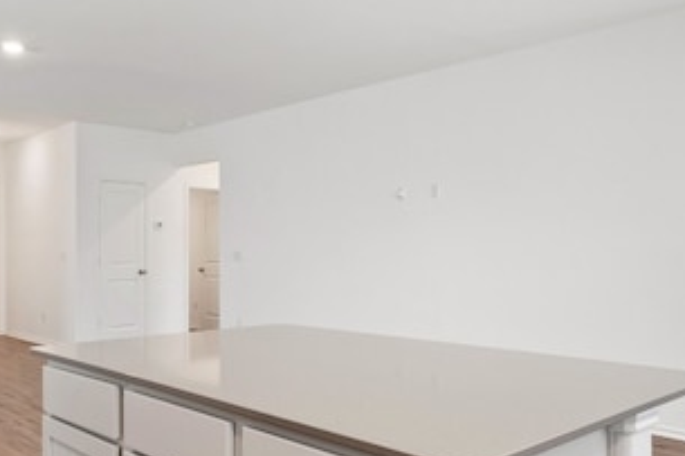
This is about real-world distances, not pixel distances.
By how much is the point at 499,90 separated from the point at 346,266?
2145 millimetres

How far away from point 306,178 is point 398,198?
1.25m

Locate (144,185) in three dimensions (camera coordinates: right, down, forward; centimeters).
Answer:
(-244, -52, 817)

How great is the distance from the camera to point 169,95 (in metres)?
6.23

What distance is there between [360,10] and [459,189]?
5.80 feet

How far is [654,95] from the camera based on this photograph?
4216 millimetres

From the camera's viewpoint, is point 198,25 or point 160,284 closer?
point 198,25

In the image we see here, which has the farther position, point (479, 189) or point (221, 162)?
point (221, 162)

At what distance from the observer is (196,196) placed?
10.5 meters

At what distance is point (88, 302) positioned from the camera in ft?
24.8

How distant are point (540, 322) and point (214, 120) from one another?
4.43 m

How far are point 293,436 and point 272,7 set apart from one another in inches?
127

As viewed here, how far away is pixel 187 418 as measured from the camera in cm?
152

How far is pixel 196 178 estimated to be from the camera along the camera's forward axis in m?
9.50

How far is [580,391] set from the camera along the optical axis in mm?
1488

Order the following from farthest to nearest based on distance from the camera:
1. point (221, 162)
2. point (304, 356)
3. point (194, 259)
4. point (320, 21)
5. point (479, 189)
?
point (194, 259) → point (221, 162) → point (479, 189) → point (320, 21) → point (304, 356)

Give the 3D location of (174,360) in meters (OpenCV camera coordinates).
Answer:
(-0.48, 0.38, 1.87)

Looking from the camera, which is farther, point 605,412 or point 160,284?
point 160,284

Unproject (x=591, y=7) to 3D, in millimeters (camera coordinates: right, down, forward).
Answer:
(1469, -1298, 4042)

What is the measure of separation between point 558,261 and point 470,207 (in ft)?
2.75

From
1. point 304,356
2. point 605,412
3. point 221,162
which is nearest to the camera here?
point 605,412

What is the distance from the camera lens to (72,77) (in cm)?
553

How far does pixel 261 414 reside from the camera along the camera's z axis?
4.27 feet
